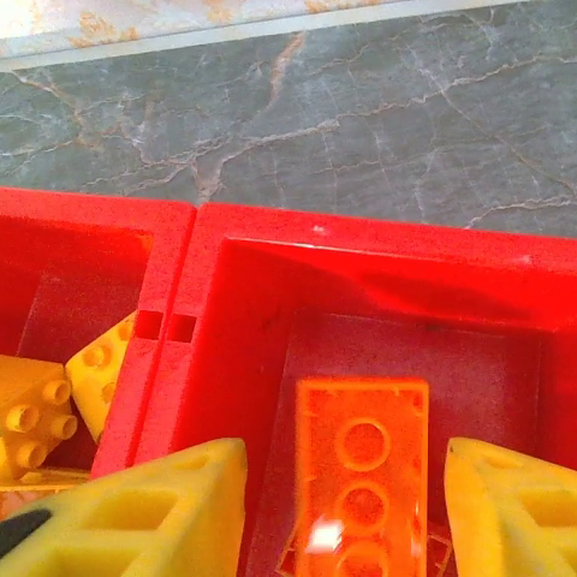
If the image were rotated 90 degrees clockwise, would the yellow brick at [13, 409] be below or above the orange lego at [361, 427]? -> Above.
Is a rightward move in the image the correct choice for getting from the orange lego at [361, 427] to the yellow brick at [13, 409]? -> No.
